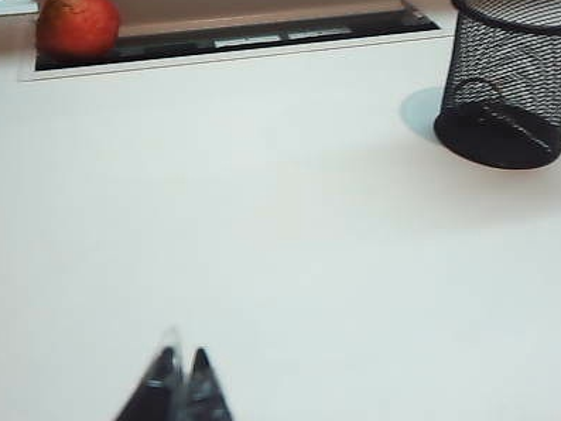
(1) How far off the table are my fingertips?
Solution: roughly 16.1 centimetres
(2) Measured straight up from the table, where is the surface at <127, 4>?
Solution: roughly 1.9 centimetres
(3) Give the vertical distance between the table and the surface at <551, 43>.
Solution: roughly 8.7 centimetres
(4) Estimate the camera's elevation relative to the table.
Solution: roughly 24.2 centimetres
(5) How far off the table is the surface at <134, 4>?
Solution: roughly 1.8 centimetres
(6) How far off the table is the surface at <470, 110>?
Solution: roughly 2.9 centimetres
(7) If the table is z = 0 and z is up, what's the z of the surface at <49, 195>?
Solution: roughly 0.0 centimetres
